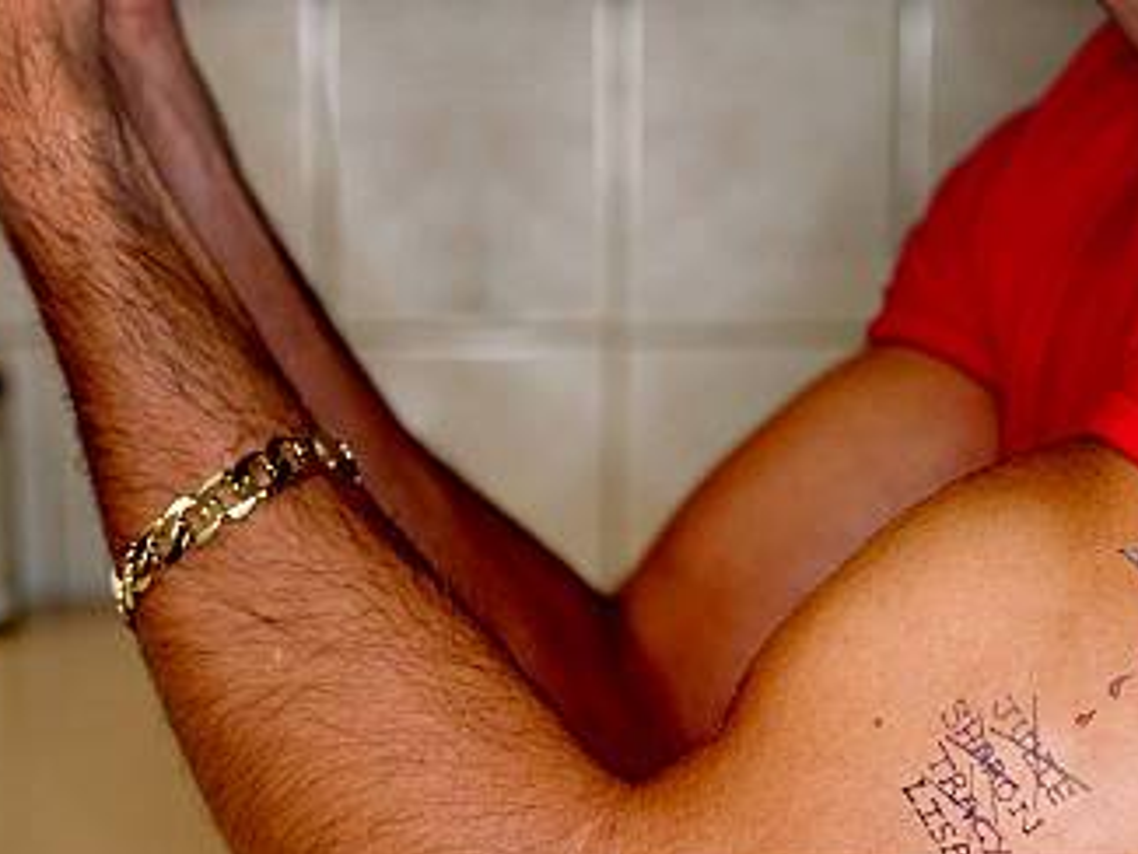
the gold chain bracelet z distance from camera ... 1139 mm
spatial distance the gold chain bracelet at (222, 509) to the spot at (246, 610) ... 29 mm
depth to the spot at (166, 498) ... 1144 mm
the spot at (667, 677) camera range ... 1523 mm
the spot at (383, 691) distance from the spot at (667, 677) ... 414 mm
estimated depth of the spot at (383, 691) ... 1122 mm
